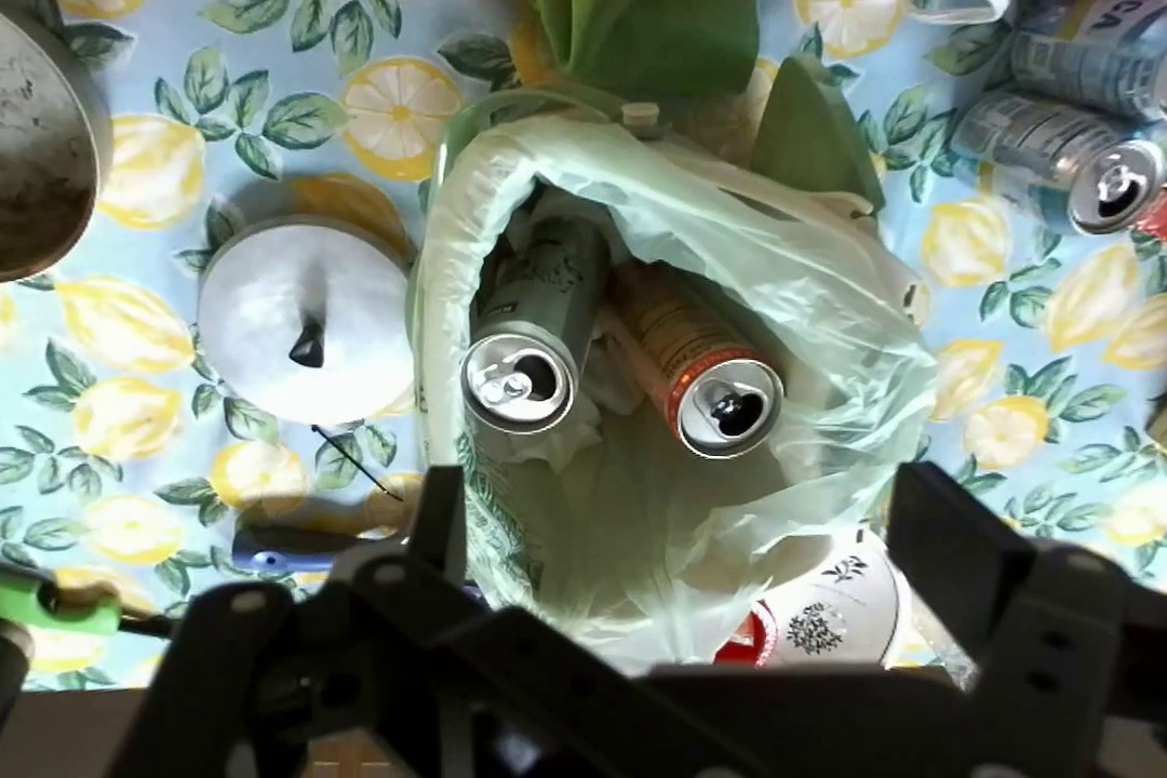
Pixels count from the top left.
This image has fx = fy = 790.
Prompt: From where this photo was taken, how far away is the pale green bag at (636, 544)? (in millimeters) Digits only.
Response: 455

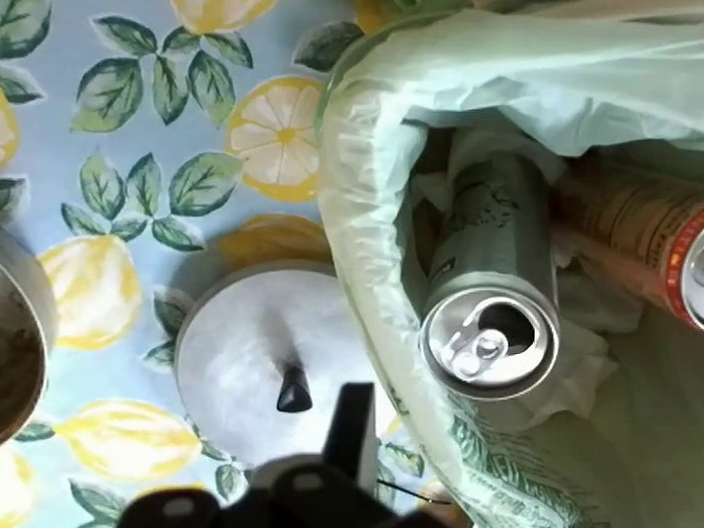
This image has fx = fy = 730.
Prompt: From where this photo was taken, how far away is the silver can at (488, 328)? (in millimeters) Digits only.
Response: 277

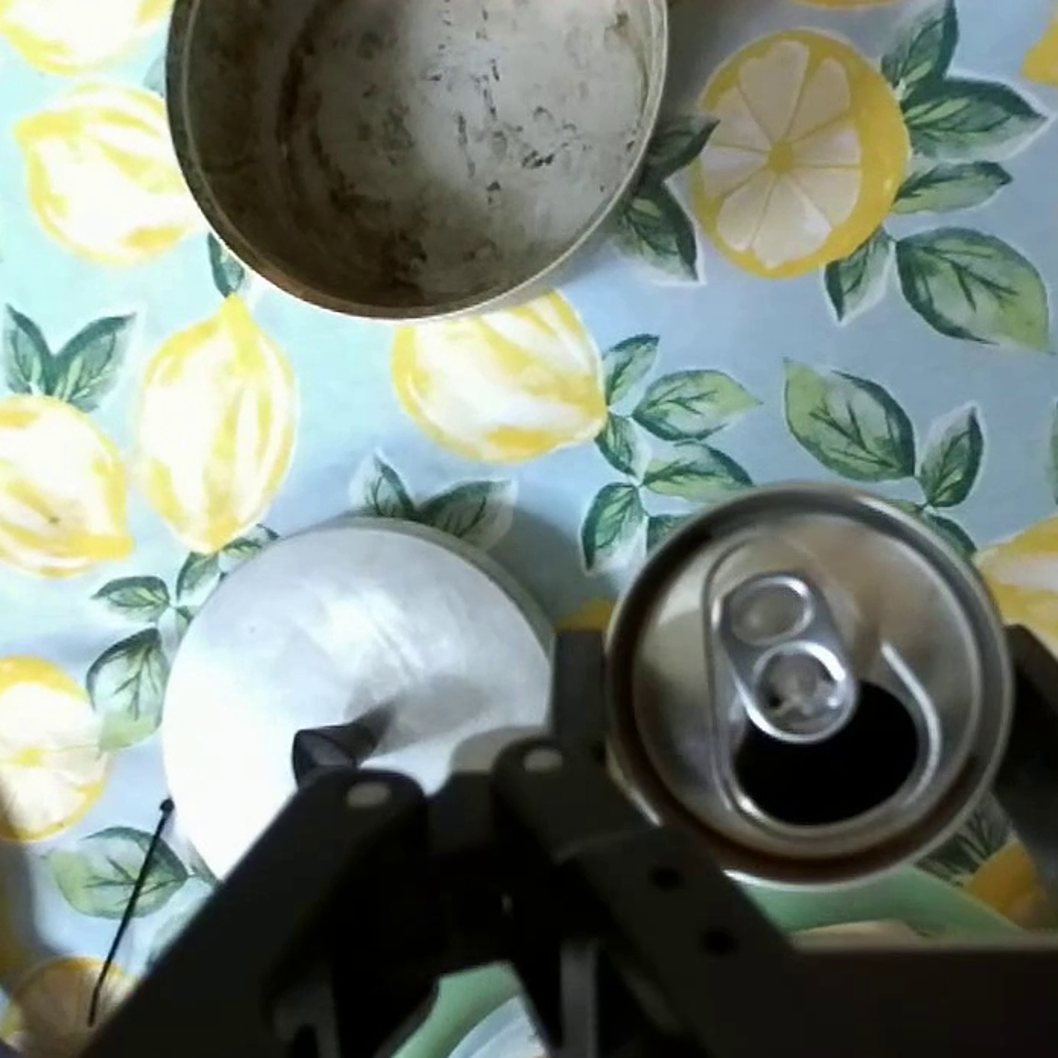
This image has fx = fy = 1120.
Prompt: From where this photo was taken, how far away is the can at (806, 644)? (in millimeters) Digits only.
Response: 144

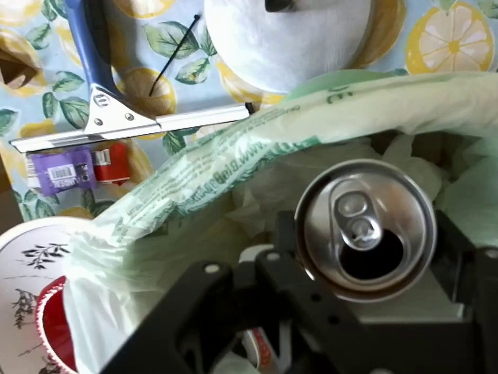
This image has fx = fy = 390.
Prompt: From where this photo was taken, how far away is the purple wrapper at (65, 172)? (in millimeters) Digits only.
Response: 421

